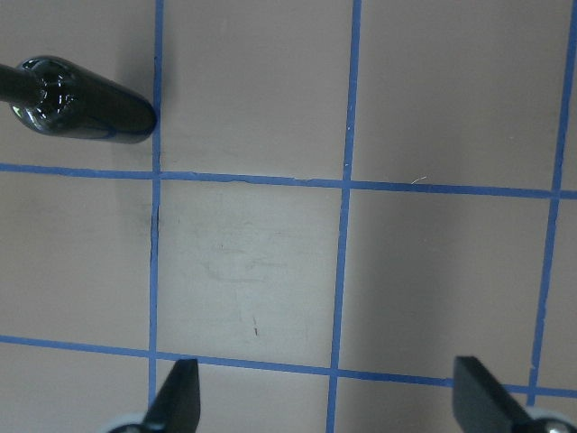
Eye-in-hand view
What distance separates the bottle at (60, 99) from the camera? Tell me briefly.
Somewhere near 0.360 m.
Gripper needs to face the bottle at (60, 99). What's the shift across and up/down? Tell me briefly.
Go 0.212 m to the left and 0.138 m up.
